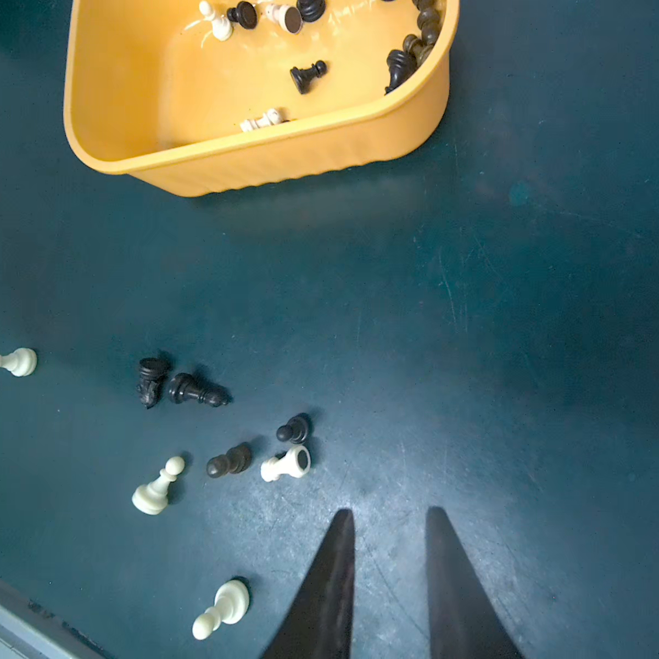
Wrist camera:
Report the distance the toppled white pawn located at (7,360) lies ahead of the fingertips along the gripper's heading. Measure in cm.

Approximately 18.5 centimeters.

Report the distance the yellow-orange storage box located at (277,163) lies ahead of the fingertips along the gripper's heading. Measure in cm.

Approximately 17.6 centimeters.

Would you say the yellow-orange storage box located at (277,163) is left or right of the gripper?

Should be left.

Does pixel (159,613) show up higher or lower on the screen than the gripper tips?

In the 2D image, pixel (159,613) appears lower than the gripper tips.

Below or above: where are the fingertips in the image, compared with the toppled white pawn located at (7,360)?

The fingertips appear below the toppled white pawn located at (7,360) in the image.

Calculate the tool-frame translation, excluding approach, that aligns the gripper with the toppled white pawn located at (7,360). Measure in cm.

Move the gripper 29.7 centimeters left and 6.8 centimeters down.

